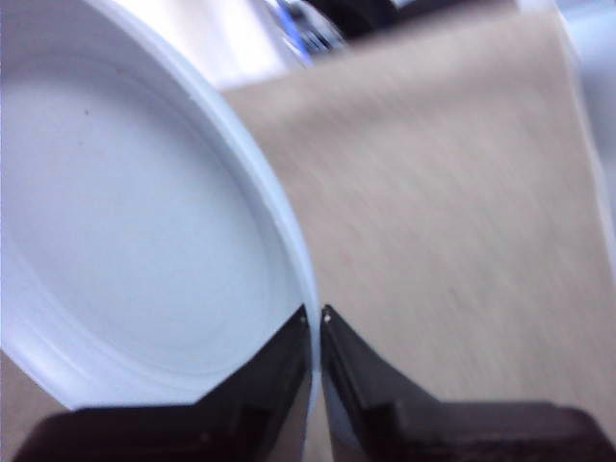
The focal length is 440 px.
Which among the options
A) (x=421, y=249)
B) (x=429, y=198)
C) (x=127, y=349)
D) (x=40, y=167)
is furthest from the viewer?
(x=429, y=198)

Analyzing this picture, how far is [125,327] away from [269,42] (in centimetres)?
136.4

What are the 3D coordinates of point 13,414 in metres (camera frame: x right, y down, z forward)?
(-0.366, 0.222, 0.530)

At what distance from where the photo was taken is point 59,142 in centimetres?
15.2

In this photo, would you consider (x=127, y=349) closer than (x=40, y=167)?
No

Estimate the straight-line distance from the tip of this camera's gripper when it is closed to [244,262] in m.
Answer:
0.04

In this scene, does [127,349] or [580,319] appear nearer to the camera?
[127,349]

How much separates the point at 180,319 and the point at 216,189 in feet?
0.20

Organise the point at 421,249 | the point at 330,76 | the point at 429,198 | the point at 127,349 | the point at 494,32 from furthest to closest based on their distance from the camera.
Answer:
the point at 330,76, the point at 494,32, the point at 429,198, the point at 421,249, the point at 127,349

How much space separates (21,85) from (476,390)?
13.92 inches

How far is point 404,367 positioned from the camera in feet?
1.27

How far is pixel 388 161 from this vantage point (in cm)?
58.8

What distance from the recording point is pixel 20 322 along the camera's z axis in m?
0.19

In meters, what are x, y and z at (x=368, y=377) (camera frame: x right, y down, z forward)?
(0.011, 0.029, 0.087)

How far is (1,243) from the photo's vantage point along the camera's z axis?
185mm

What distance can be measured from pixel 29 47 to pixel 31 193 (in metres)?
0.06

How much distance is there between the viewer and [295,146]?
27.59 inches

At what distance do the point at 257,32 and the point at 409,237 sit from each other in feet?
3.55

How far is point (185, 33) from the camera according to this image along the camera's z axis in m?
1.05

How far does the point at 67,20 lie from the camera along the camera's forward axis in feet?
0.41

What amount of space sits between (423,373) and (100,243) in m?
0.30

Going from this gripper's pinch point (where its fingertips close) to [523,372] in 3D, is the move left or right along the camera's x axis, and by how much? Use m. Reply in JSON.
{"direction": "right", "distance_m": 0.164}

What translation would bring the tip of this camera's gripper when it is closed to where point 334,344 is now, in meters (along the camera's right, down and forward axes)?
(0.004, -0.003, -0.020)

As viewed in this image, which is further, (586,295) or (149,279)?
(586,295)

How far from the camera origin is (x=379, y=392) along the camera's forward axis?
8.2 cm

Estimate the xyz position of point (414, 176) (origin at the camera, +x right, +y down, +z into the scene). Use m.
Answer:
(0.124, -0.069, 0.548)

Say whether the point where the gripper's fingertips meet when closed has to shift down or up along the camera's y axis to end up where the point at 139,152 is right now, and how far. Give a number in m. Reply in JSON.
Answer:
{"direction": "up", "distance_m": 0.055}
